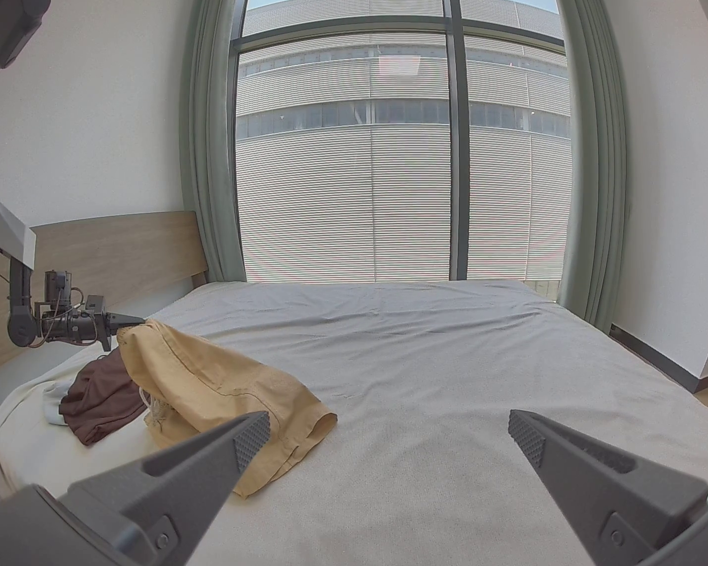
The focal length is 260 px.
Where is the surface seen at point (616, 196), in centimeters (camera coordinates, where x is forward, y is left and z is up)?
(102.2, -157.3, 54.3)

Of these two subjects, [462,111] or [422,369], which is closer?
[422,369]

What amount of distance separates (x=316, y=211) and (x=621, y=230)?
6.420 ft

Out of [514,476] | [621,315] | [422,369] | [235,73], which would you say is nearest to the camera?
[514,476]

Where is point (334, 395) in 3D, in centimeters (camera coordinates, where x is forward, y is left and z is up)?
(55.5, 4.8, -25.2)

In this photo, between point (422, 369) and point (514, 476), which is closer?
point (514, 476)

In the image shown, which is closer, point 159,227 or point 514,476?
point 514,476

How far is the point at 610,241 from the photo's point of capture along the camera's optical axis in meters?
1.10

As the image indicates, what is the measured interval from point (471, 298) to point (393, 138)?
105.4cm

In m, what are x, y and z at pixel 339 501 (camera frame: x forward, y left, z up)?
(0.307, 0.030, -0.318)

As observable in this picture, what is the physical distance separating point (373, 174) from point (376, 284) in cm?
67.0

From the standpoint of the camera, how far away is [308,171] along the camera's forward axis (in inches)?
60.26

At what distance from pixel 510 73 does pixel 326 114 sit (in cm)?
119.5

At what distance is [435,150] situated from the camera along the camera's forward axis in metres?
1.41

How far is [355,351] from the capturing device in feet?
2.41

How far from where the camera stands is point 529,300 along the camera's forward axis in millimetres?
1028

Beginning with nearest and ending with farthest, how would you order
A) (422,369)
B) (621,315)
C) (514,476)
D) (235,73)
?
(514,476) < (422,369) < (621,315) < (235,73)

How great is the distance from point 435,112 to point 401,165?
410 millimetres

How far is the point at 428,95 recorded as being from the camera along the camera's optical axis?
1.33 meters

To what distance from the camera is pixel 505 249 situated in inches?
55.03

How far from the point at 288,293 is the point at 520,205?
144.3 centimetres

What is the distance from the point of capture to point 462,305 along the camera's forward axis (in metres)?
1.03

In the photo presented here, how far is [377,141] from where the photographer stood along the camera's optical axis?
144.1 centimetres
